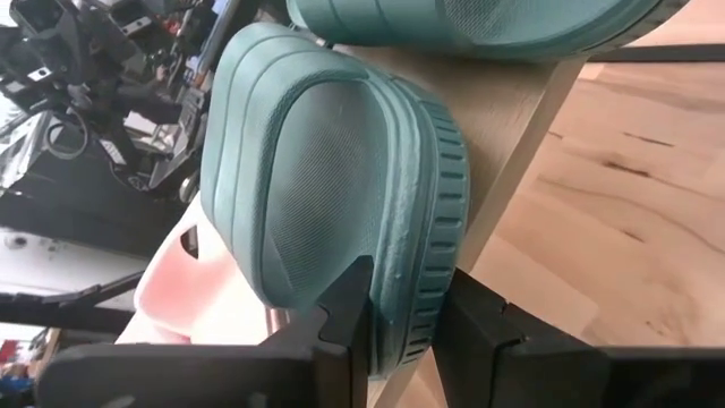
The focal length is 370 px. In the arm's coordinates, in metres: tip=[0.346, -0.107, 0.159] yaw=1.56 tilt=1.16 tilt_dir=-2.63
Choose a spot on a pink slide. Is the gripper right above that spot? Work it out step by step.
Pink slide: at (179, 312)
Spot straight below the gripper: (613, 347)
Gap right in the picture ~ -0.184 m
Gap up in the picture ~ 0.025 m
Picture right, in the arm's axes = (cos(yaw), sin(yaw)) = (cos(1.56), sin(1.56)) = (0.011, 1.000)
Picture up, in the arm's axes = (-sin(yaw), cos(yaw)) = (-1.000, 0.011)
Move = gap right * picture right + gap up * picture up = -0.184 * (0.011, 1.000) + 0.025 * (-1.000, 0.011) = (-0.027, -0.184) m
New position = tip + move = (0.346, -0.107) + (-0.027, -0.184) = (0.319, -0.291) m
Length of the move = sqrt((-0.027)**2 + (-0.184)**2) = 0.186 m
Lined up (within 0.02 m)? 0.186 >= 0.02, so no
